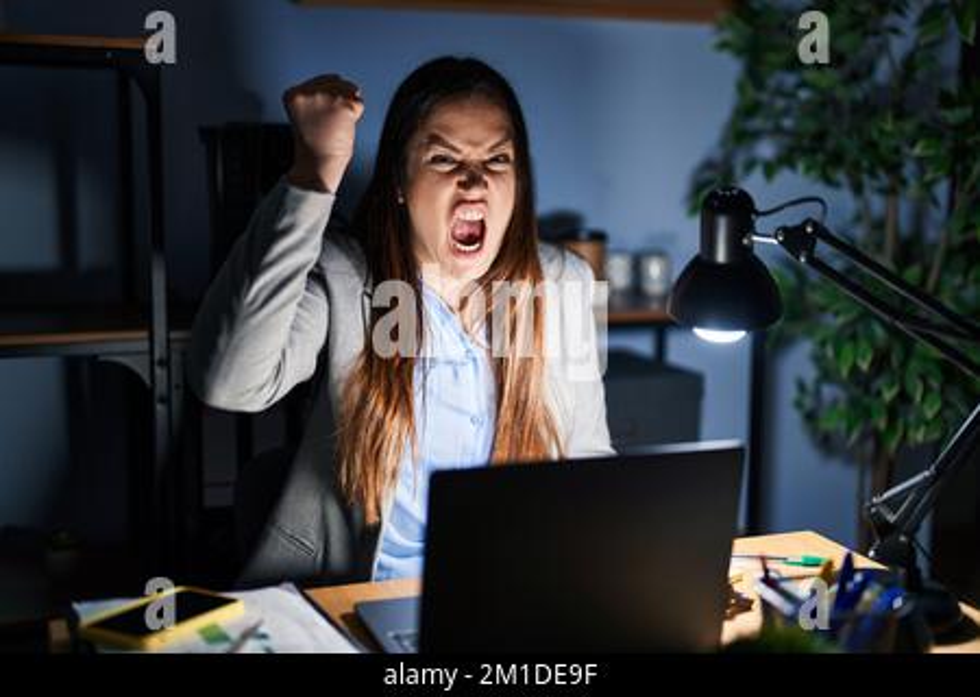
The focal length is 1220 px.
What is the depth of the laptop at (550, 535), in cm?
105.6
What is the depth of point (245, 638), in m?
1.22
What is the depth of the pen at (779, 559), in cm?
155.5
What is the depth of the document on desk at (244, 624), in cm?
125.0
